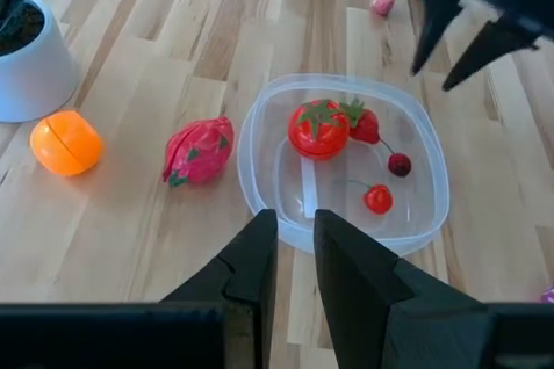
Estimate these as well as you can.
Tell me the gap between the fingertips and the tomato at [319, 124]. Answer: about 23.4 cm
